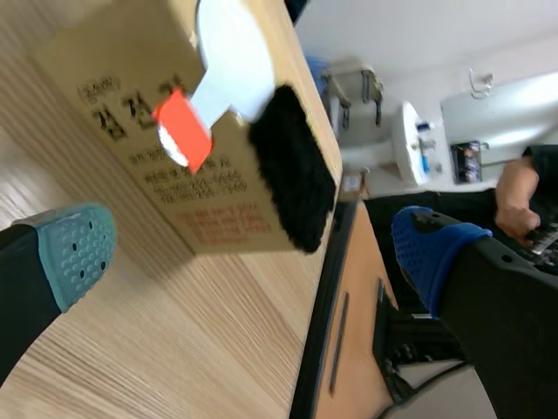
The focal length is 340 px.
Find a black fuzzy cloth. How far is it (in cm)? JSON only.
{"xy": [293, 169], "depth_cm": 20.7}
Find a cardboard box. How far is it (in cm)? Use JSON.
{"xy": [115, 65], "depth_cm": 17.2}
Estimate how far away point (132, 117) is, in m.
0.195
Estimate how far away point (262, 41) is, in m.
0.217
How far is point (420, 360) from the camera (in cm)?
76.2
